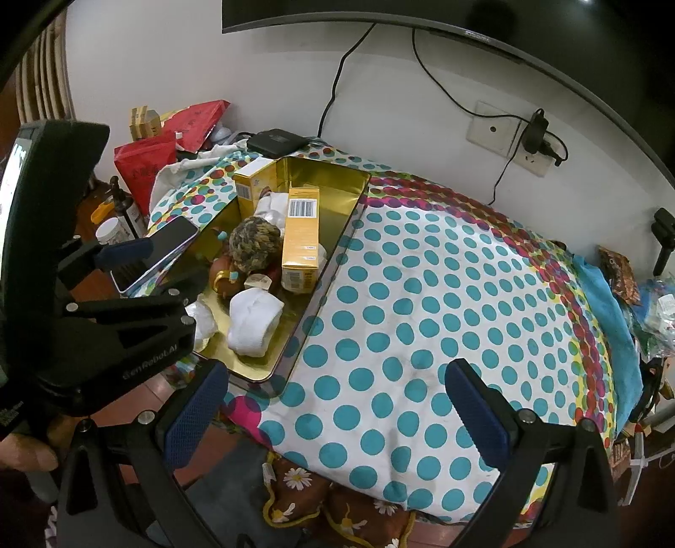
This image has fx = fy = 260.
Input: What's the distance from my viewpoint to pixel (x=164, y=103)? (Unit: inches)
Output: About 23.9 inches from the camera.
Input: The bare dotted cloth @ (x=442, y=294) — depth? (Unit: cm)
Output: That's 31.2 centimetres.
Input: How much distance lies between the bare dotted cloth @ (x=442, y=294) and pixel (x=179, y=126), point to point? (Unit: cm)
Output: It comes to 73.4 centimetres.
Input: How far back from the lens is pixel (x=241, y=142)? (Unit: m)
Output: 0.504 metres, roughly.
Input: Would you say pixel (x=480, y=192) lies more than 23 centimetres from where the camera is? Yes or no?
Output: yes
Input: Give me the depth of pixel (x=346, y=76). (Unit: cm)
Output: I'd estimate 39.6 centimetres.
